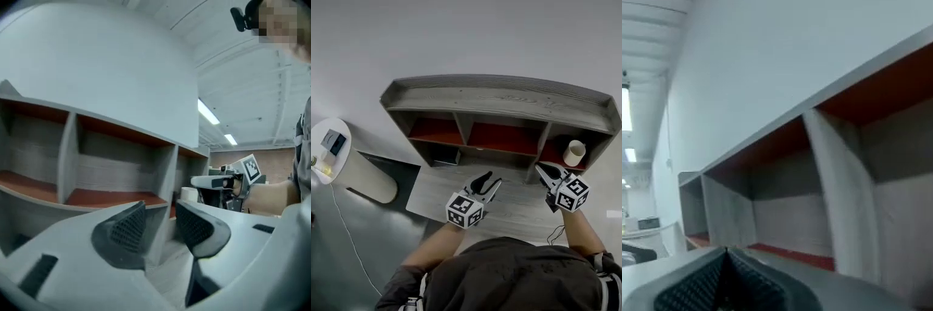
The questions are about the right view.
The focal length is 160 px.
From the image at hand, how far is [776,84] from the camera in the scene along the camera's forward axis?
39.4 centimetres

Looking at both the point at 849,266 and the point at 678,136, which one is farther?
the point at 678,136

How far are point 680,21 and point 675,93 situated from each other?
2.548ft

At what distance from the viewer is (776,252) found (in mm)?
335

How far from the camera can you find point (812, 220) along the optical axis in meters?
0.318

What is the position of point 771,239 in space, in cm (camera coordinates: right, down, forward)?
(-0.7, 20.9, 38.7)

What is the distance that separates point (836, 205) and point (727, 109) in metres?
0.523

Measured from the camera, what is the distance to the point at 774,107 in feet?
1.315

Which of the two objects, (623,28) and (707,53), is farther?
(623,28)

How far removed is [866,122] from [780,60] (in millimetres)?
265

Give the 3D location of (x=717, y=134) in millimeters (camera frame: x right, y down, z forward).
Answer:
(-239, -89, 628)

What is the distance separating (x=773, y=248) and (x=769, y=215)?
0.262 ft

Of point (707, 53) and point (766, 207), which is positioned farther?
point (707, 53)

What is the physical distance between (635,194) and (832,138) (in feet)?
16.534

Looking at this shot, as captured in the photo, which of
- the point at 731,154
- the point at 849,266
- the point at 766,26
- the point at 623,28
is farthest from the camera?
the point at 623,28

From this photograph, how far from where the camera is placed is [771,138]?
0.234m

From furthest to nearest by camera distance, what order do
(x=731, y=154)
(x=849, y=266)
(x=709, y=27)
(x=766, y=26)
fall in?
1. (x=709, y=27)
2. (x=766, y=26)
3. (x=731, y=154)
4. (x=849, y=266)

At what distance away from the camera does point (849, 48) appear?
0.884 feet

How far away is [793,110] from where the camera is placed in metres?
0.183

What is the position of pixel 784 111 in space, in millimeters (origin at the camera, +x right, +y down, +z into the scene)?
(18, -100, 380)

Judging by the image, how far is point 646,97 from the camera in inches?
75.74

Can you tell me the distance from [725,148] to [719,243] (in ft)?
1.110

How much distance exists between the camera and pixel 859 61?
260 mm
